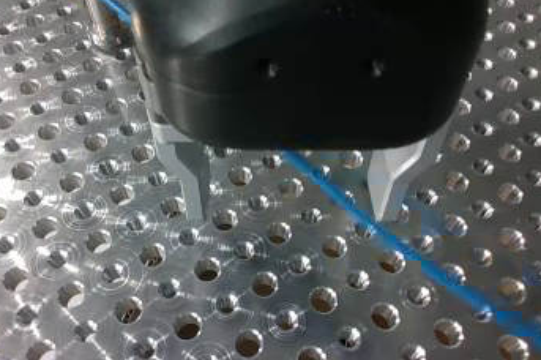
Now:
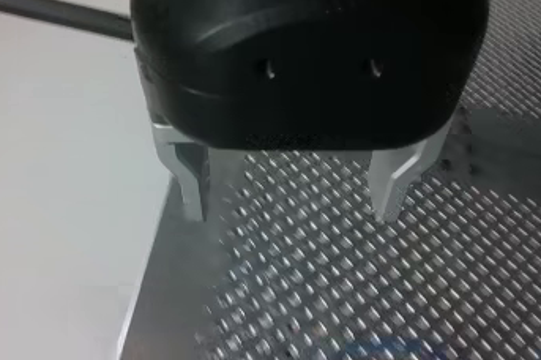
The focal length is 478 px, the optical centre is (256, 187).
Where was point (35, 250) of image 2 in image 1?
out of view
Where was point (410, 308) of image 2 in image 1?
out of view
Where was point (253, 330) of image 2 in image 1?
out of view
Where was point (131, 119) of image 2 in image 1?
out of view
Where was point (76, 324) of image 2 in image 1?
out of view
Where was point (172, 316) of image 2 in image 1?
out of view
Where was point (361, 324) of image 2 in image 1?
out of view
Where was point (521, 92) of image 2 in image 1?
out of view
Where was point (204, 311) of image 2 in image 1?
out of view
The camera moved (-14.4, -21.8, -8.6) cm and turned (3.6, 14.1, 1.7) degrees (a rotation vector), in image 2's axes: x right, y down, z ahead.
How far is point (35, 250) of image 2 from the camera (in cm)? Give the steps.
In image 1: out of view, so can't triangulate
Depth ~ 35.2 cm
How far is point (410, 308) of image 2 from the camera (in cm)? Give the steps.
In image 1: out of view, so can't triangulate
Depth ~ 37.3 cm
